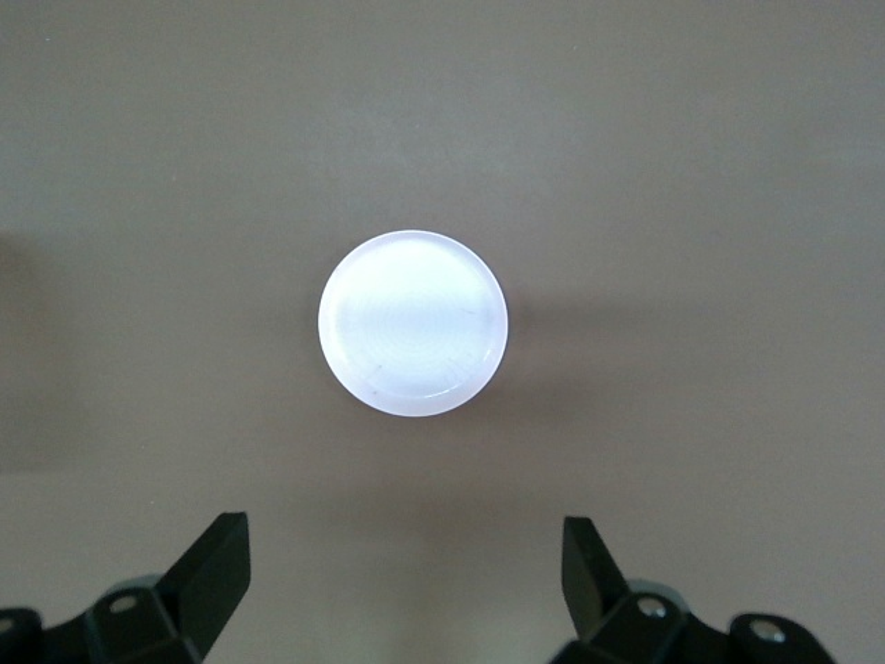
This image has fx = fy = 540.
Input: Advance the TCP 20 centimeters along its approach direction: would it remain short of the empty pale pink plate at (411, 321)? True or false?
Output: True.
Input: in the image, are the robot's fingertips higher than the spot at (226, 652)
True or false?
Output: True.
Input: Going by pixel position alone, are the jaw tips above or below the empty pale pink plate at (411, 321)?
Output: Below.
